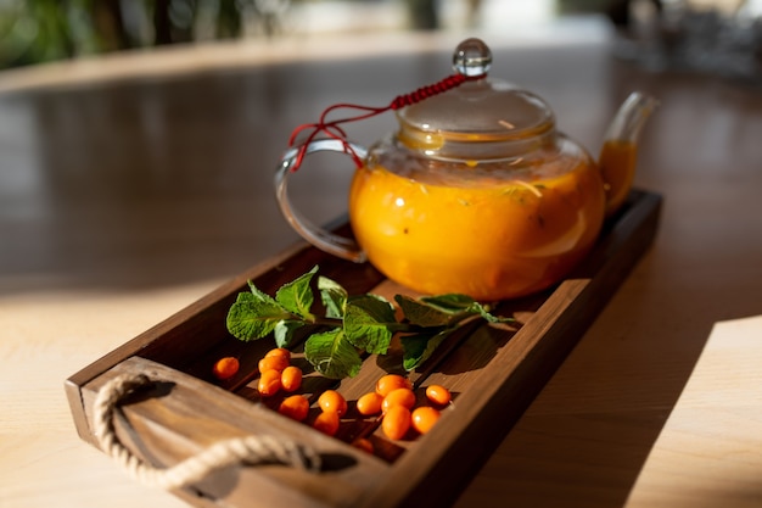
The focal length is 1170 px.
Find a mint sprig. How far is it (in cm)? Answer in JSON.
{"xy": [348, 323], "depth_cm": 57.2}
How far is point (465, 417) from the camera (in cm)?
50.5
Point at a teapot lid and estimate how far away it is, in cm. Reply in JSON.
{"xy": [480, 104], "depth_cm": 61.1}
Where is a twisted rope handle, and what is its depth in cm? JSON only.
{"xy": [195, 462], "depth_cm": 47.9}
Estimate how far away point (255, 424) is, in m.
0.50
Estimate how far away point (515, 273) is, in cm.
60.8
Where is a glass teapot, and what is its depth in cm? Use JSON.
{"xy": [476, 189], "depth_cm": 59.6}
